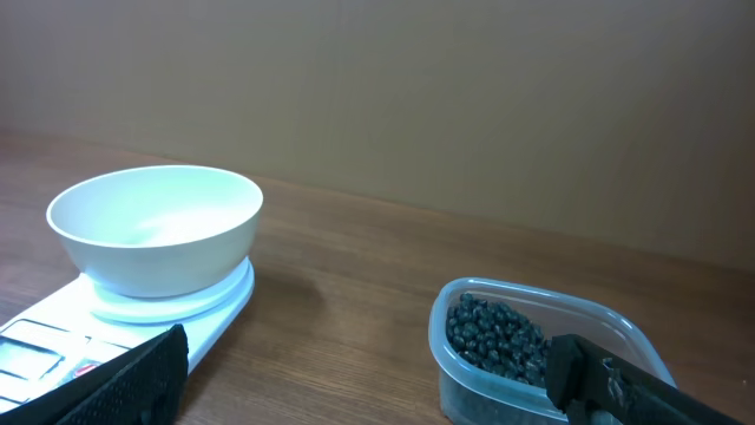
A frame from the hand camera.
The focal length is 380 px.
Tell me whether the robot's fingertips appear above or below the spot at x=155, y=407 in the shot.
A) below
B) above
B
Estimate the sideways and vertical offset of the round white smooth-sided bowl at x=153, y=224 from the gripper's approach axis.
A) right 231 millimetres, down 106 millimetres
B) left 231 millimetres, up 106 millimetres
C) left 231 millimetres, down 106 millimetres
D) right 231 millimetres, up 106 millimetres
C
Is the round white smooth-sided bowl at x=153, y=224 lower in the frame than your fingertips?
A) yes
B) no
B
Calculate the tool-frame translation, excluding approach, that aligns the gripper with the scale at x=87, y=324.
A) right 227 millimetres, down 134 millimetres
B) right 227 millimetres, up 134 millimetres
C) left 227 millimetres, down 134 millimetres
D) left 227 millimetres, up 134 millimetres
C
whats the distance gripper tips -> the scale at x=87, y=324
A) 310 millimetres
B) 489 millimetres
A
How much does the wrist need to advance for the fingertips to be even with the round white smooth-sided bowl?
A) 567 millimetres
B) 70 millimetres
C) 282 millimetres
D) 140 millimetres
C
